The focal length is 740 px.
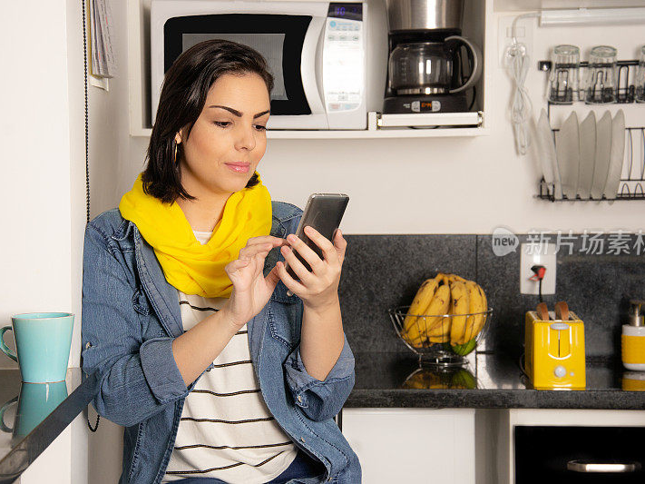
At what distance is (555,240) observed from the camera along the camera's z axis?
2.12 m

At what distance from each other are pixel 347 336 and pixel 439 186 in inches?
20.2

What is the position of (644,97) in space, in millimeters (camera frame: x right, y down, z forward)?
(886, -397, 2020)

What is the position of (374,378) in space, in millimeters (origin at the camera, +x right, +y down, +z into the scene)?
(128, 336, 1822)

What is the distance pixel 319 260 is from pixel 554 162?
113 cm

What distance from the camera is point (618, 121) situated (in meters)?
1.94

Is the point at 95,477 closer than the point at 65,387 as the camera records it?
No

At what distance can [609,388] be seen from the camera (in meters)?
1.70

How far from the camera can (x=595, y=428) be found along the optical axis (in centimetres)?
170

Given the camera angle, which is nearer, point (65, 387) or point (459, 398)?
point (65, 387)

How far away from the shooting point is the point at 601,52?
2.03 meters

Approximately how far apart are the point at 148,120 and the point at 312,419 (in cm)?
94

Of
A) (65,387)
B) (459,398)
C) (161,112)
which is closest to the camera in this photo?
(65,387)

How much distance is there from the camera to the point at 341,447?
4.47ft

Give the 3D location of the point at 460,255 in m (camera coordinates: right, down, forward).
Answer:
(0.40, 0.04, 2.14)

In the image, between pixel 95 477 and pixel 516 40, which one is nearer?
pixel 95 477

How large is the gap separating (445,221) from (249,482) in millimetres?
1113

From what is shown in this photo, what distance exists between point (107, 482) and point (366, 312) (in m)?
0.85

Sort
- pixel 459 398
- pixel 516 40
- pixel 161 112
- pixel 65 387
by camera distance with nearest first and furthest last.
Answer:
pixel 65 387 < pixel 161 112 < pixel 459 398 < pixel 516 40

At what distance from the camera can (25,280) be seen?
1.19m

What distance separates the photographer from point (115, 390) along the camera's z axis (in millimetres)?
1209

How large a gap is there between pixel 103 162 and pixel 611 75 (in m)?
1.38

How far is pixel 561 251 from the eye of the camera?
2.13 m
